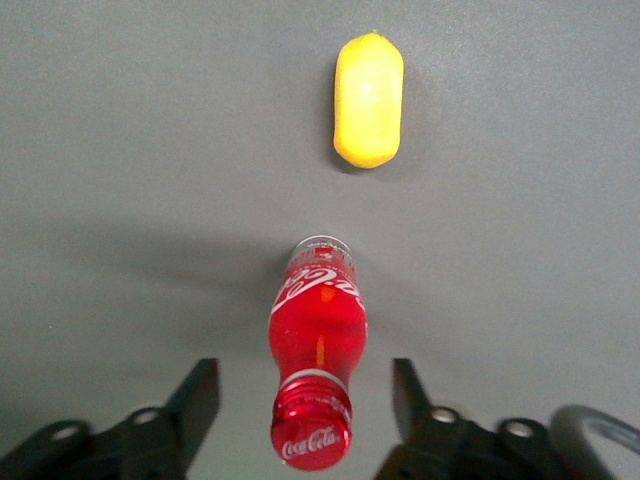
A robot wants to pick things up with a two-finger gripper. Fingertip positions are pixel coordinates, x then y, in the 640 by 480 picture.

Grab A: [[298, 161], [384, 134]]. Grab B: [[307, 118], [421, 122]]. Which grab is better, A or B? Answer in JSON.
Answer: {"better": "B", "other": "finger_hits_object"}

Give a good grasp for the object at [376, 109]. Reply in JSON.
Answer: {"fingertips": [[318, 106], [410, 106]]}

